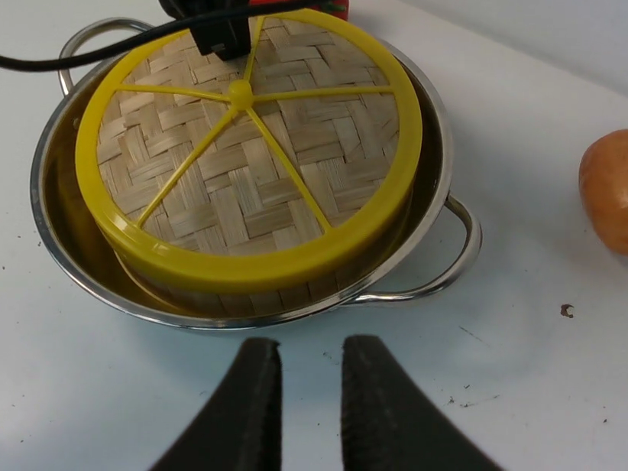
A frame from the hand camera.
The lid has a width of 219 mm.
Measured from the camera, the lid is 433 mm away.
